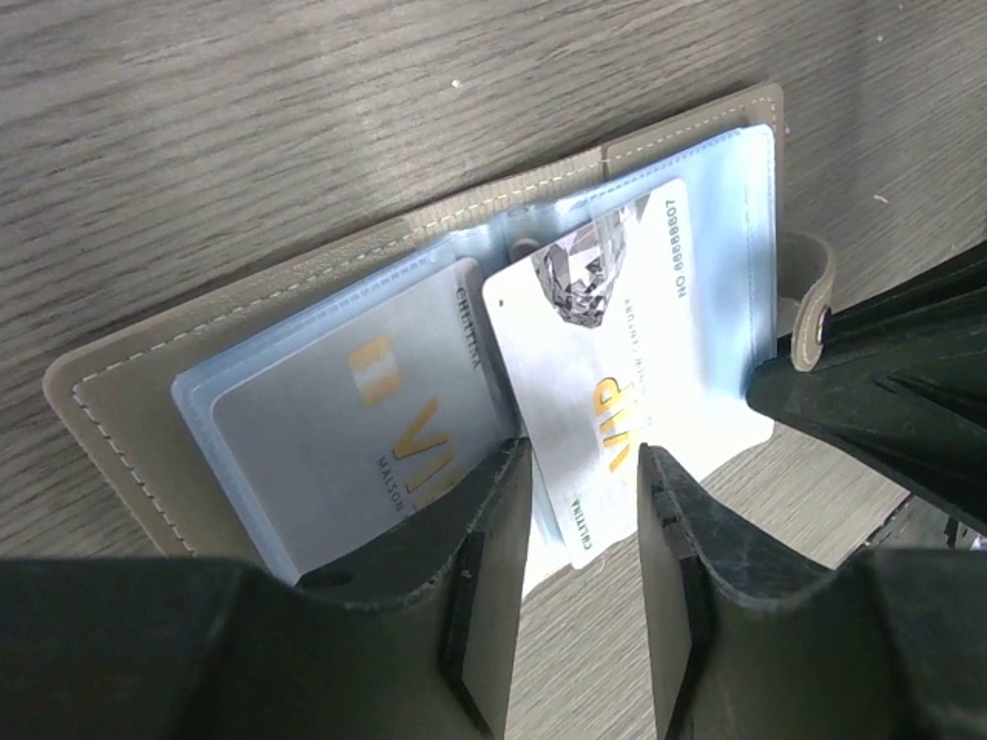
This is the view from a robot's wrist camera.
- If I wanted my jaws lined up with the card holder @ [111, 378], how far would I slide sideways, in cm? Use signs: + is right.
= -7.0
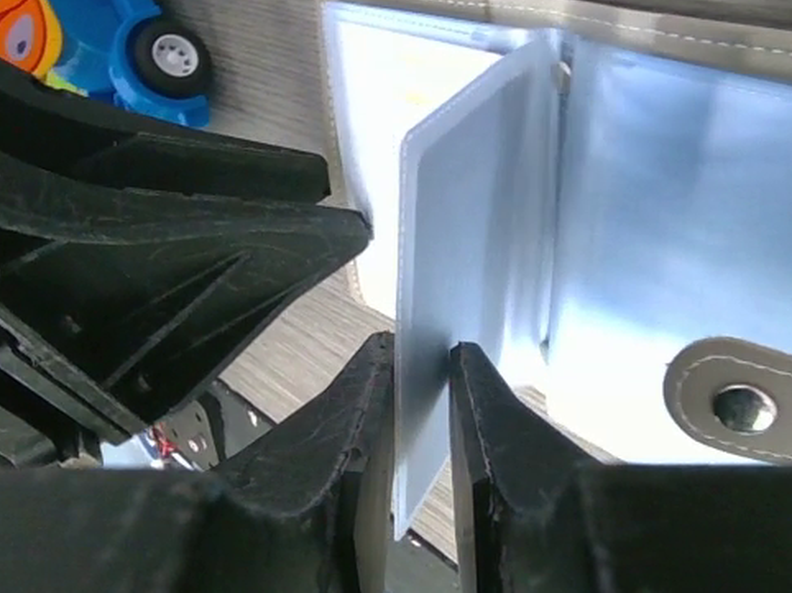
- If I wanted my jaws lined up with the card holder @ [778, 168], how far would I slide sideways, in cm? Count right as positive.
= +6.4
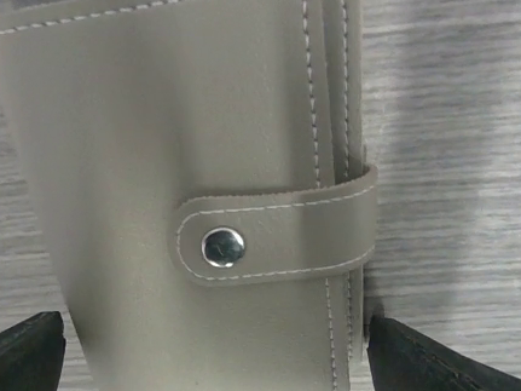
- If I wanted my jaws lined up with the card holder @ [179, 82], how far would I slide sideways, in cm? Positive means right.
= -0.6
